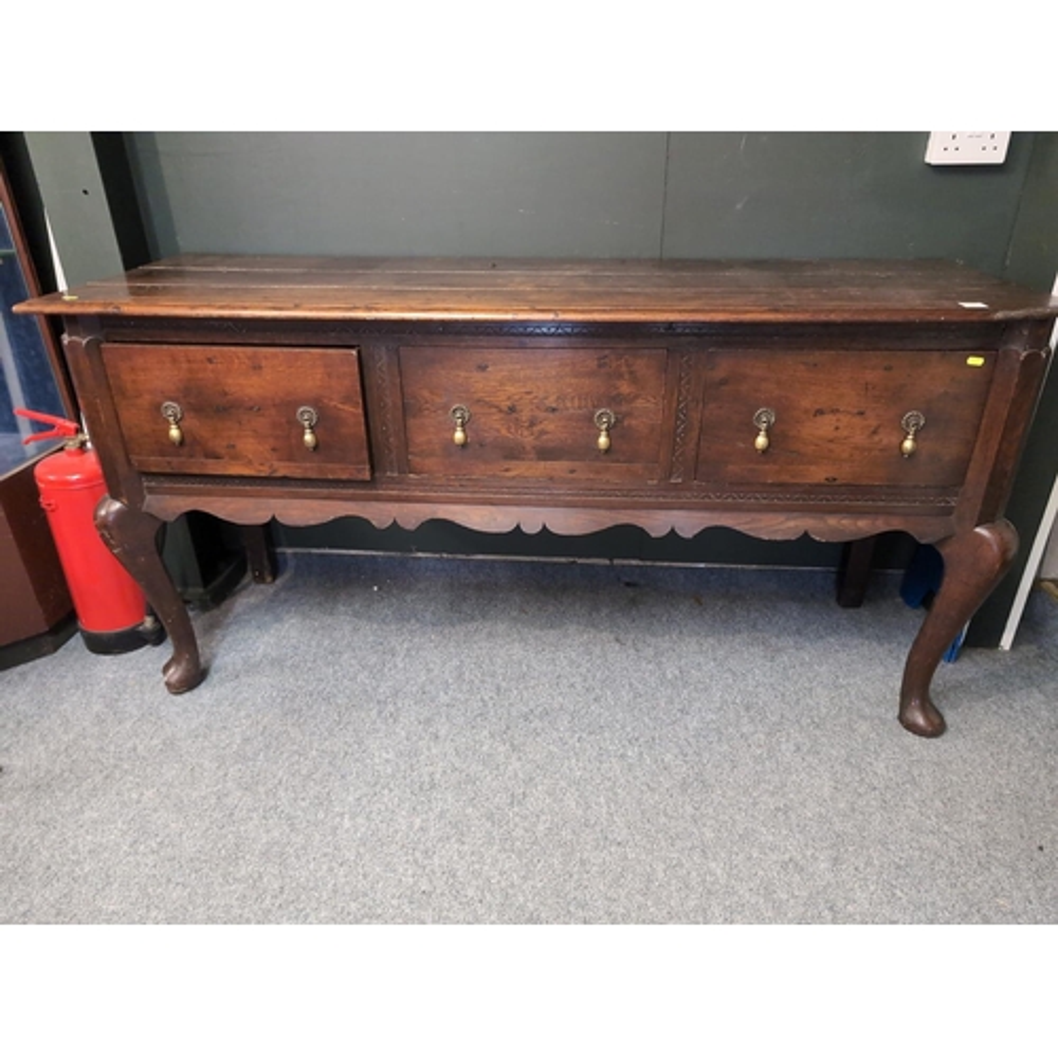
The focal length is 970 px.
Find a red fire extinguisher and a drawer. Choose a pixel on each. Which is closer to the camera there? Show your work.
Red fire extinguisher: at (85, 546), depth: about 197.5 cm
Drawer: at (841, 417), depth: about 159.2 cm
Comparison: 159.2 < 197.5
Closer to the camera: drawer
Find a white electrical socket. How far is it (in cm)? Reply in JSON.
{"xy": [968, 149], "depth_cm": 188.1}
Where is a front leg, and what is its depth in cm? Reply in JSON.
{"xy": [953, 614], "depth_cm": 172.8}
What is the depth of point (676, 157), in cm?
193.8
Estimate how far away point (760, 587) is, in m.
2.29
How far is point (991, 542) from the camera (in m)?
1.64
